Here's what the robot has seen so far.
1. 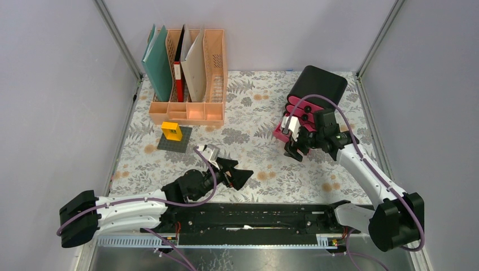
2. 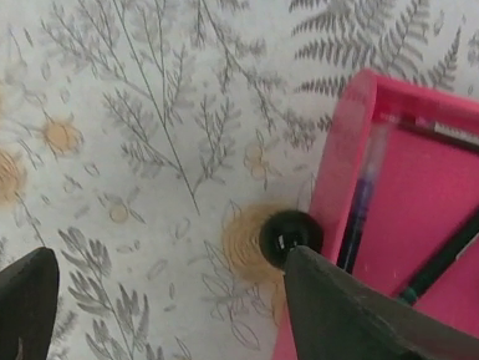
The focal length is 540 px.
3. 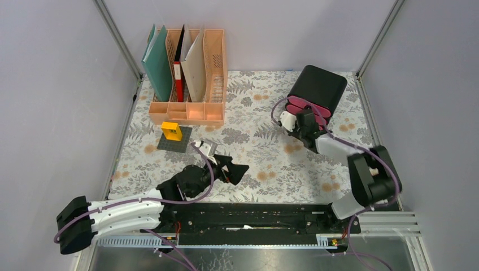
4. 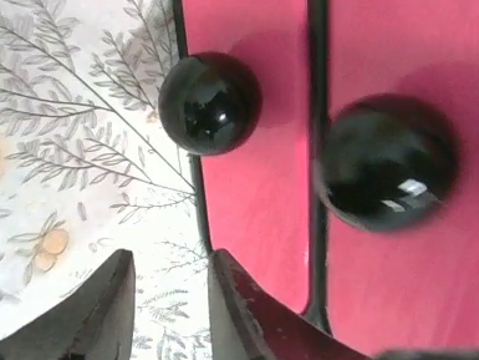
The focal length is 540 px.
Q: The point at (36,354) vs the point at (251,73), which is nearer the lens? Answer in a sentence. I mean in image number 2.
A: The point at (36,354) is nearer.
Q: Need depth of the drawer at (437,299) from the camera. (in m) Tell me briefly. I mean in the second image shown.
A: Looks like 0.297 meters.
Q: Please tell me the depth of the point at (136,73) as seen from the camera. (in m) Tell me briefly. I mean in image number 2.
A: Estimated at 0.273 meters.
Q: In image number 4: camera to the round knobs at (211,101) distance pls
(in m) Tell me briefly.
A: Close to 0.150 meters.
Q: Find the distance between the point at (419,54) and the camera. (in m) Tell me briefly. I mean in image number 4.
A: Roughly 0.116 meters.
